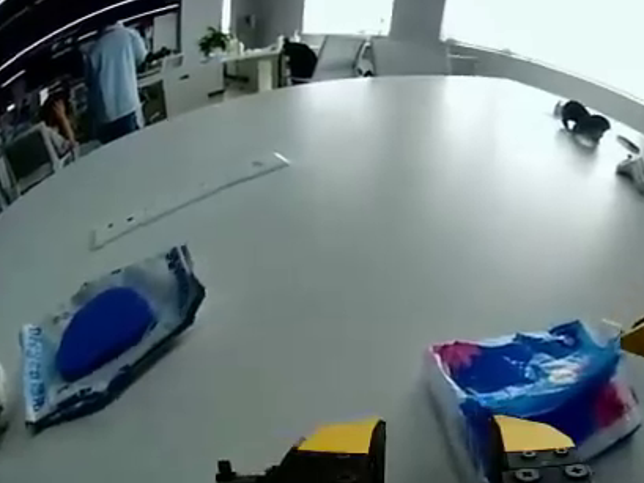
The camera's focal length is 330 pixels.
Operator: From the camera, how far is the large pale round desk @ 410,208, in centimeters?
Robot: 35.3
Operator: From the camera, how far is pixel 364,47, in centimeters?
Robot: 225.7
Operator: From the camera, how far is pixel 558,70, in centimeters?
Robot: 156.3
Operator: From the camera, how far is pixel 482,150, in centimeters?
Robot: 50.3
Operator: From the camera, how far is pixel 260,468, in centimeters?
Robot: 15.5
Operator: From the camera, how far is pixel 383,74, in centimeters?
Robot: 131.6
